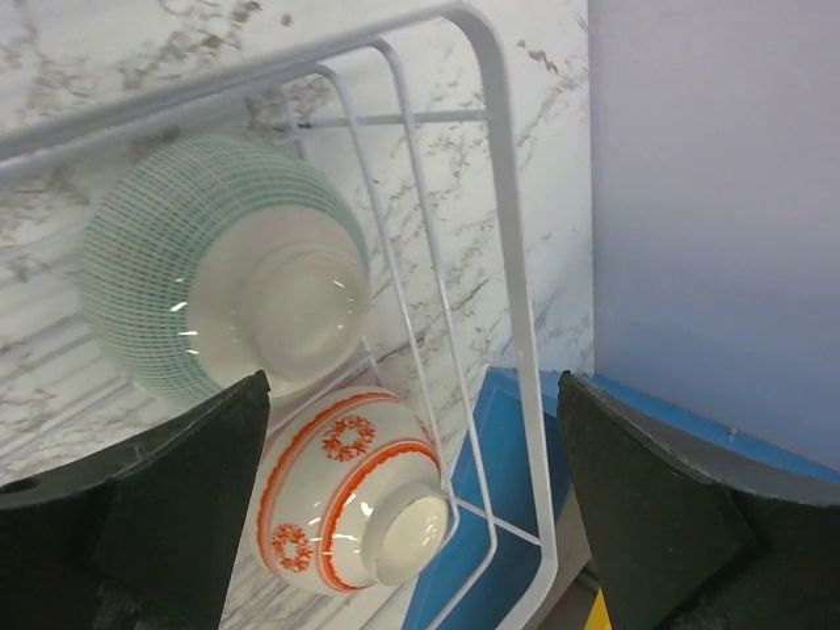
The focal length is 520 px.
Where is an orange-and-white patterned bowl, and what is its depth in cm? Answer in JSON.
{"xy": [348, 517], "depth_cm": 23.0}
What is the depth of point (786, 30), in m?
0.29
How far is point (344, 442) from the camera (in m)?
0.24
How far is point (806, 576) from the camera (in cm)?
5.7
